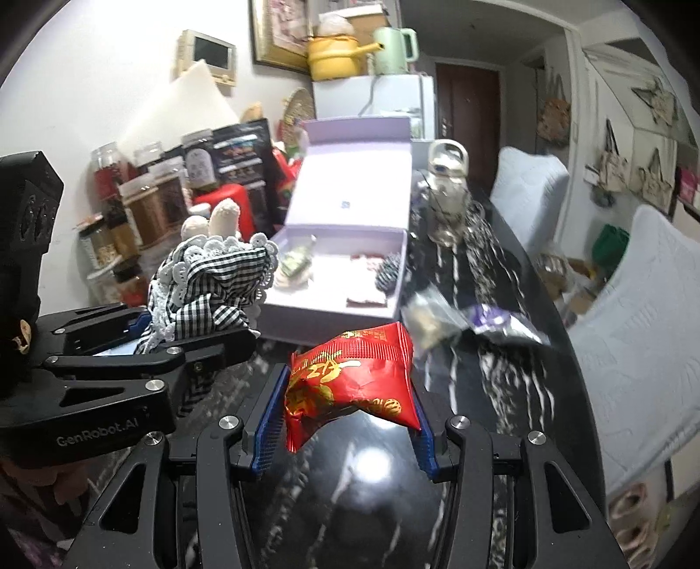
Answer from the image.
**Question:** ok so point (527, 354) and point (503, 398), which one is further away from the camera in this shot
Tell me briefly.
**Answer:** Point (527, 354) is farther.

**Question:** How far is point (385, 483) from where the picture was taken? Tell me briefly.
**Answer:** Depth: 183 mm.

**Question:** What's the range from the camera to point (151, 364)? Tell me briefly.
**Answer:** Roughly 82 mm from the viewpoint.

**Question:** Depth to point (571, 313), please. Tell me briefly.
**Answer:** The camera is 1125 mm from point (571, 313).

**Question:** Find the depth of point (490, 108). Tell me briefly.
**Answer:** I'd estimate 2643 mm.

